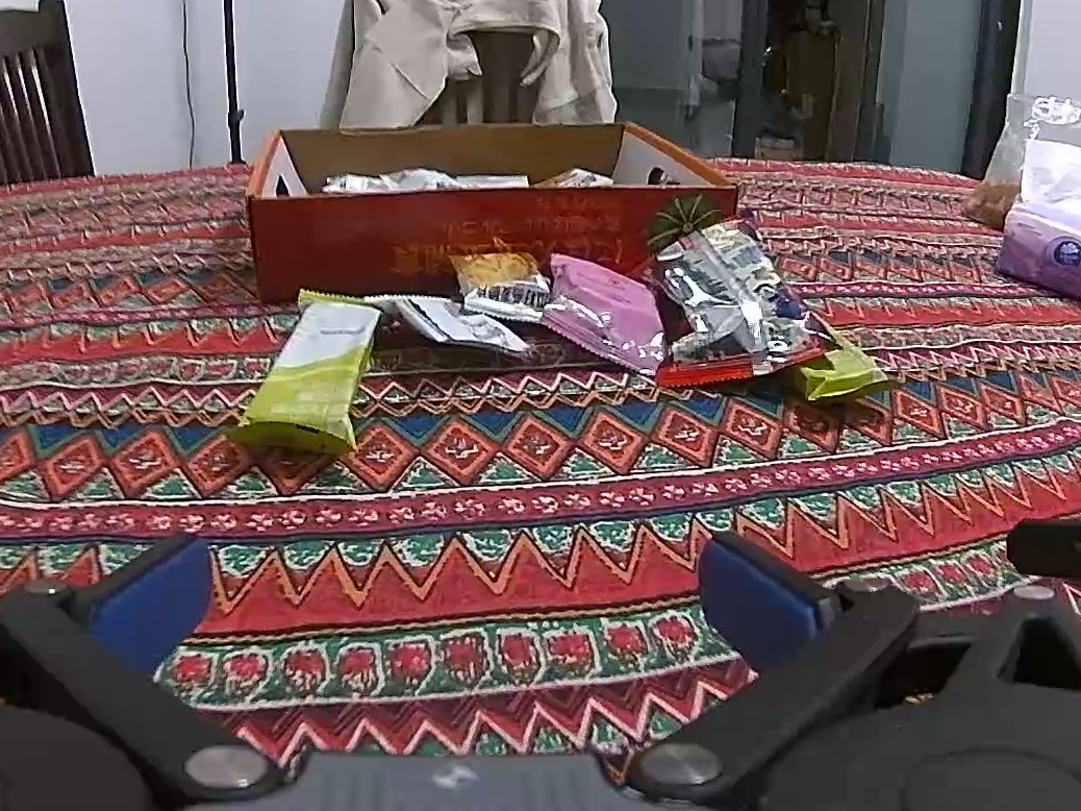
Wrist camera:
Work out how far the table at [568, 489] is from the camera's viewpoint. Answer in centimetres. roughly 32.0 cm
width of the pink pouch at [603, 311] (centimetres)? roughly 6.6 cm
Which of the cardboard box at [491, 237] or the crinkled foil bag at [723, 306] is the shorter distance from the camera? the crinkled foil bag
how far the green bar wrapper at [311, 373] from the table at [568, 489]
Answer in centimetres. roughly 13.1 cm
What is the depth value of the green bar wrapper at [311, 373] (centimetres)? roughly 36.3 cm
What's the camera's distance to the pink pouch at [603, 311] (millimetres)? roughly 405 mm
